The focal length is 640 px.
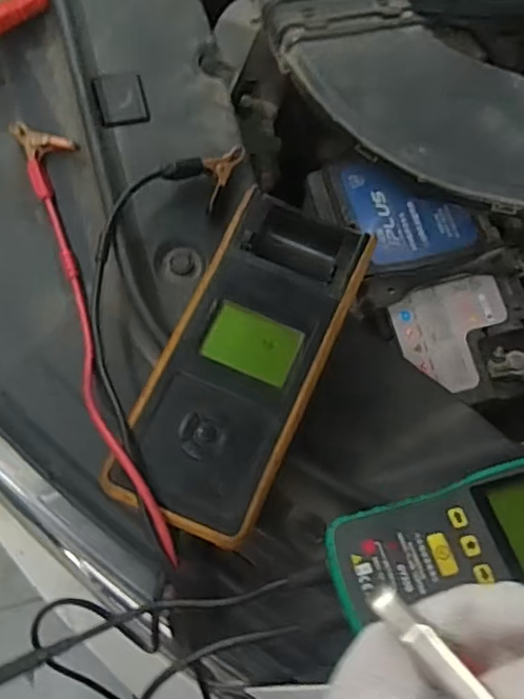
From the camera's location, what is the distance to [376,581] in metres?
0.36

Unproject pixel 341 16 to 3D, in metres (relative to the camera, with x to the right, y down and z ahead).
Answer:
(0.071, -0.297, 0.588)

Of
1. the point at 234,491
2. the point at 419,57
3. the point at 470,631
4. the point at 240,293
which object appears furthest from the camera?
the point at 419,57

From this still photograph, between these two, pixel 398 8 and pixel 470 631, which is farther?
pixel 398 8

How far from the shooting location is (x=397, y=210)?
2.075 ft

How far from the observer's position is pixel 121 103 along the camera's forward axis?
562 millimetres

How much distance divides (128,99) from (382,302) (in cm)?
28.7

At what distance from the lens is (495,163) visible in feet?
1.74

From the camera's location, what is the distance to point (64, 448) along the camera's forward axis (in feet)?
1.54

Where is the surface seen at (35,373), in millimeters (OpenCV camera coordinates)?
(-169, 18, 475)

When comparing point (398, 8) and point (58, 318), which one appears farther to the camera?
point (398, 8)

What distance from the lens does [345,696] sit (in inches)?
10.26

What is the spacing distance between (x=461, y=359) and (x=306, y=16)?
33.8 centimetres

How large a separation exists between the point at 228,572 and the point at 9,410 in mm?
202

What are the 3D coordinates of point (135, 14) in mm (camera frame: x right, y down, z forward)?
(-115, -304, 599)

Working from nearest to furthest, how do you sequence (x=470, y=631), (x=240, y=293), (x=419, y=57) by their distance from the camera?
(x=470, y=631) < (x=240, y=293) < (x=419, y=57)

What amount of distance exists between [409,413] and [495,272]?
0.21 m

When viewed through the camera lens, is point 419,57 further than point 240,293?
Yes

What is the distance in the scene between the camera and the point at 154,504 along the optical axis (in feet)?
1.25

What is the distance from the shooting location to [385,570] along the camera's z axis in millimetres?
363

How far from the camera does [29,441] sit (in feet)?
1.54

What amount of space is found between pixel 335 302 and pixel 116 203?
0.20 metres
